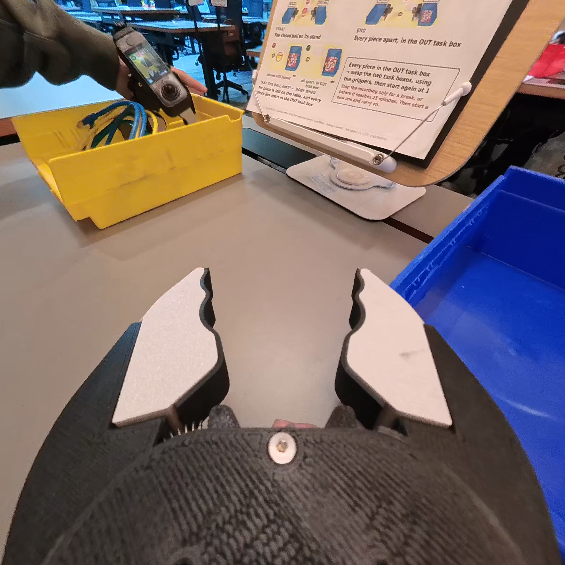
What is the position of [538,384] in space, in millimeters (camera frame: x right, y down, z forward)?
(224, 89, 207)

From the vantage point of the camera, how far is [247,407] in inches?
7.74

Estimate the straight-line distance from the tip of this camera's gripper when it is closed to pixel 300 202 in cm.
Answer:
29.0

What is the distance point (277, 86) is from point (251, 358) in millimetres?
375

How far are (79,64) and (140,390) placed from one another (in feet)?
1.691

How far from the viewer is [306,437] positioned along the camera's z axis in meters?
0.052

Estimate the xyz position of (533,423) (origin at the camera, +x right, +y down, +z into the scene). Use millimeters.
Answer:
(200, 112, 188)

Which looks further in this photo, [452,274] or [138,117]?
[138,117]

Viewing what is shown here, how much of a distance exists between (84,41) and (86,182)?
0.721ft

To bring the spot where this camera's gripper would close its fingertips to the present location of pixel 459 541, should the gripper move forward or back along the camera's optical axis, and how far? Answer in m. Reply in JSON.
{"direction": "back", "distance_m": 0.106}

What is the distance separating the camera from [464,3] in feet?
0.716

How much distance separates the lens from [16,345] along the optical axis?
22.9 centimetres

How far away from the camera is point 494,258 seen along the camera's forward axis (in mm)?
311

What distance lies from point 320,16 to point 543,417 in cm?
48.2

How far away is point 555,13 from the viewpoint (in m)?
0.189

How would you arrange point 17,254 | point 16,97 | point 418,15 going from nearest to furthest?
point 418,15 → point 17,254 → point 16,97

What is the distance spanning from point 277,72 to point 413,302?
1.199ft

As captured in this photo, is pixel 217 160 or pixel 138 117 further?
pixel 217 160

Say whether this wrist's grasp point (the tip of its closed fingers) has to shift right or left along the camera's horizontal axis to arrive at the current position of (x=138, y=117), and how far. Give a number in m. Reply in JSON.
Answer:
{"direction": "left", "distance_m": 0.200}

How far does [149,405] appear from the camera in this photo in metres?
0.062

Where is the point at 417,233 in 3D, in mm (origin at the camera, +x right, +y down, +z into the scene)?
(199, -72, 350)

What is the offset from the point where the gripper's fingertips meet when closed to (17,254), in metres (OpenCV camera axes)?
(-0.348, -0.029, 0.167)

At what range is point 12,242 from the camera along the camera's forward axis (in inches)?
12.91

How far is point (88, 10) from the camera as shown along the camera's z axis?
431.8cm

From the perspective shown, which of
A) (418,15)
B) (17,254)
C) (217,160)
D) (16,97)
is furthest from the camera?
(16,97)

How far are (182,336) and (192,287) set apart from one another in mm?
30

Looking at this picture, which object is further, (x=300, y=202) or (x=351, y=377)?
(x=300, y=202)
